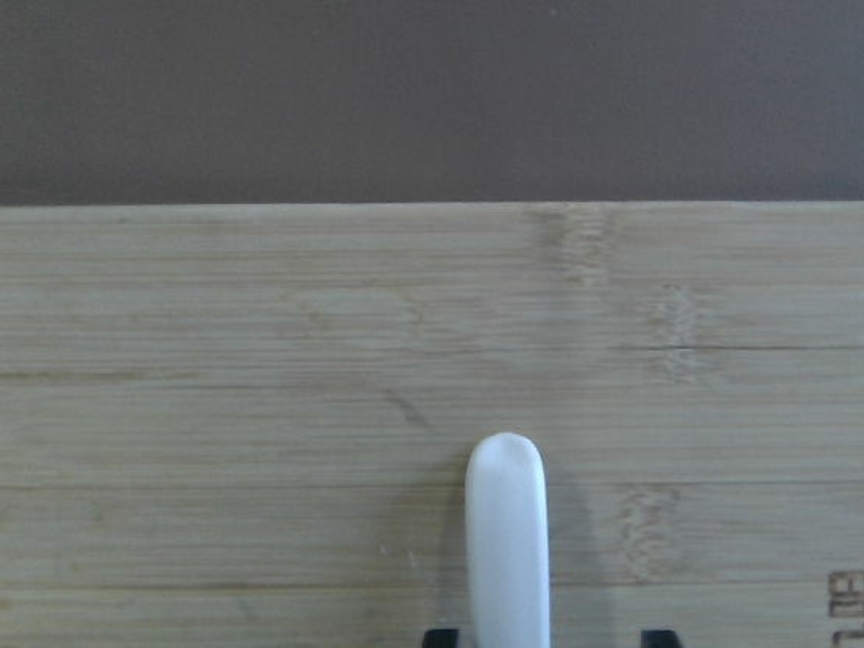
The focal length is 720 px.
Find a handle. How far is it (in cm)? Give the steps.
Location: (507, 539)
Endpoints: (467, 542), (548, 539)
Size in pixels = sqrt((548 - 467)^2 + (542 - 539)^2) = 81 px
Actual size: about 1.7 cm
Depth = focal length * actual size / size in pixels = 720 * 1.7 / 81 = 15.1 cm
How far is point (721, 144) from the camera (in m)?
0.182
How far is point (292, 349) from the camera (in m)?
0.163
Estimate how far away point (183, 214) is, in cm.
16.4
